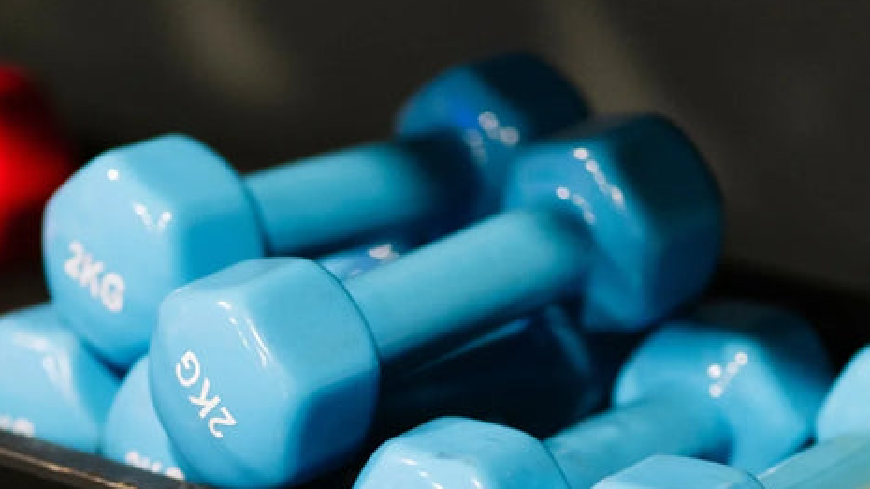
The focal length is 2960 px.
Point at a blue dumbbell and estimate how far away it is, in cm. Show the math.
Pixel: (333, 340)
Endpoints: (161, 420), (710, 178)
Apparent size = √((710 − 161)² + (420 − 178)²) = 600 px
True size ≈ 17.9 cm
Depth = focal length × true size / apparent size = 2960 × 17.9 / 600 = 88.3 cm
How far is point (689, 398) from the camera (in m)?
0.95
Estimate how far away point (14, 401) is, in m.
0.95
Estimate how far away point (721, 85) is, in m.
1.09
